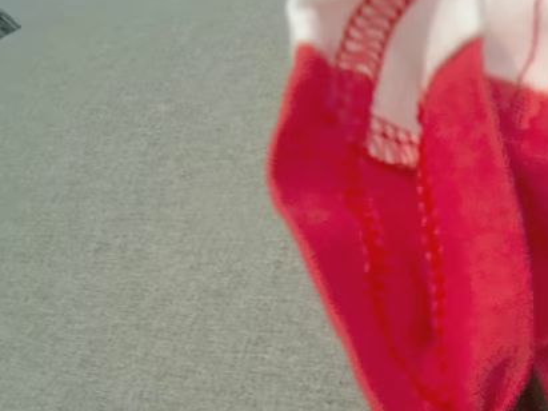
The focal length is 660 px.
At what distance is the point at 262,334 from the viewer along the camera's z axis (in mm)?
210

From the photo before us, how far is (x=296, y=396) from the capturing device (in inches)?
7.41

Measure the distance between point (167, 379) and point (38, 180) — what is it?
0.168m

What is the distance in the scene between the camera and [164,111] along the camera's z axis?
324mm

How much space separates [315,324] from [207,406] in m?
0.042

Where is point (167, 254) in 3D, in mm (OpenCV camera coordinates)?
(-39, 19, 262)

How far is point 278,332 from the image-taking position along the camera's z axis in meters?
0.207

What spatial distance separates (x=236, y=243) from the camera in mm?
243

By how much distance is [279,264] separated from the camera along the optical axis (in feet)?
0.731

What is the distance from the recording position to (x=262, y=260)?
229 mm

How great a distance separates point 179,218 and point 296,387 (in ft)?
0.335

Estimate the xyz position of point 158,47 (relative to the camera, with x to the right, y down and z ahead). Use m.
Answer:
(-0.055, -0.078, 0.368)

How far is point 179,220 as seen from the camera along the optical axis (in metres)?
0.270

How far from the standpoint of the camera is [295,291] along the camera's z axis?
21.2 cm

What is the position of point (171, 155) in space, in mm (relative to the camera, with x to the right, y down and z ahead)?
(-41, -20, 299)
